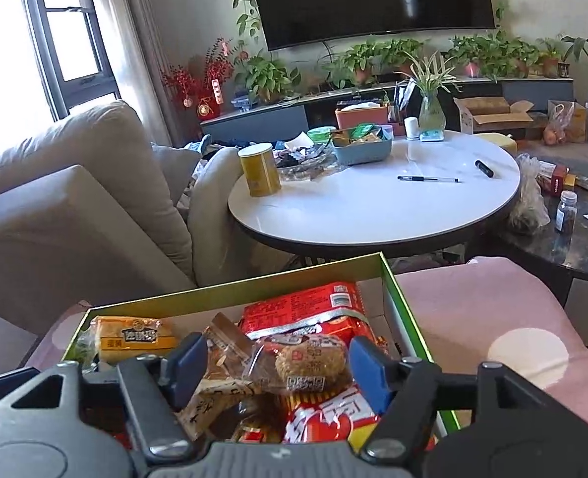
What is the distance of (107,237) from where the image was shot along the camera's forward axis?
18.47 inches

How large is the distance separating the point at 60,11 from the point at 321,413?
220.8cm

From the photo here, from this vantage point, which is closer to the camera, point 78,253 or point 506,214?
point 78,253

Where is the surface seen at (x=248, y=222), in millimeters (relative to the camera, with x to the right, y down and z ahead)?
(-96, -35, 777)

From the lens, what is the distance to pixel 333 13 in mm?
1981

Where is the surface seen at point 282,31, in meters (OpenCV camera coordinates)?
(-0.057, -1.302, 2.052)

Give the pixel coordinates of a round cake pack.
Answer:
(312, 360)

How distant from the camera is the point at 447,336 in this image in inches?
10.88

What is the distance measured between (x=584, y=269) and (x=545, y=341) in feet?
1.473

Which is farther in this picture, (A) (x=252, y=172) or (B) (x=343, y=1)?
(B) (x=343, y=1)

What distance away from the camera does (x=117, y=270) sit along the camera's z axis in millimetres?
525

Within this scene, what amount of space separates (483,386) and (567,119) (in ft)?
8.211

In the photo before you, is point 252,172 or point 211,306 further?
point 252,172

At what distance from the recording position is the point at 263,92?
211.7cm

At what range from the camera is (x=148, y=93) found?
1.968m

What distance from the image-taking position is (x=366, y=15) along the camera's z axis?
1969 mm

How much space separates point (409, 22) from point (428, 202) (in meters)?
1.889

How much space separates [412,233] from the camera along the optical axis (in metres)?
0.607

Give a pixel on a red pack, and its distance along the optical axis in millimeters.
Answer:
[304, 310], 257 millimeters
